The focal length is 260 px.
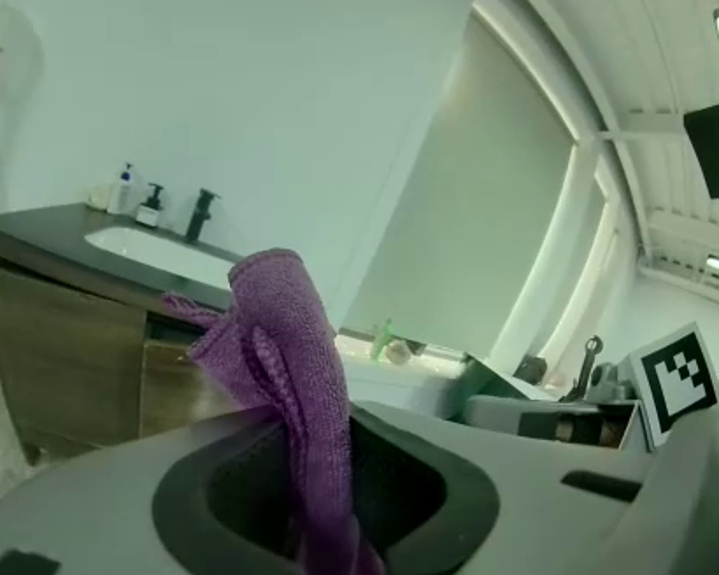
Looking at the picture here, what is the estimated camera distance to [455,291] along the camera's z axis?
1702 mm

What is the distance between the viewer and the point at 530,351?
2447 mm

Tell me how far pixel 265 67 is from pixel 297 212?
1.859 feet

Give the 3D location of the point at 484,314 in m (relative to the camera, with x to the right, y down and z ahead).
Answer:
(0.931, 0.206, 1.937)

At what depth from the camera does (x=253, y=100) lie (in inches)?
29.81

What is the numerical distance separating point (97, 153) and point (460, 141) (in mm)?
1691

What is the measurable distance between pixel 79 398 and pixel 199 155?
83.4 cm

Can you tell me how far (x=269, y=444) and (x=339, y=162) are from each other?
1.047 m

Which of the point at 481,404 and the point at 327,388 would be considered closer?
the point at 327,388

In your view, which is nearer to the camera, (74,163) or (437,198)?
(74,163)

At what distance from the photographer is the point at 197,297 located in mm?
462

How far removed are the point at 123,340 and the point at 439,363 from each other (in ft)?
6.067

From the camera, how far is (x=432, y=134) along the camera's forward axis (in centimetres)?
124.8

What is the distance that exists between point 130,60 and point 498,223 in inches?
82.23

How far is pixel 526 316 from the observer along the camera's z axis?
2110 mm

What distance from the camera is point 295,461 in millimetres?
89

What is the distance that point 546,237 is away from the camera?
2.002 m

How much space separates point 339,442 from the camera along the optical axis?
0.290 ft

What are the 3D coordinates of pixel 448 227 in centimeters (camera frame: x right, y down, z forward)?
(51.2, -33.9, 149.2)

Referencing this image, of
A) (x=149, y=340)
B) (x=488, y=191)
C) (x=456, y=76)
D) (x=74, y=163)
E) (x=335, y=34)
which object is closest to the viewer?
(x=149, y=340)

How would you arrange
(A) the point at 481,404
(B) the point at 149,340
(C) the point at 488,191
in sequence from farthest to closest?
(C) the point at 488,191
(B) the point at 149,340
(A) the point at 481,404

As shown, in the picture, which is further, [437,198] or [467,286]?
[467,286]

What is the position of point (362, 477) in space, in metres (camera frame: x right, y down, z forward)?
(0.003, 0.072, 0.090)
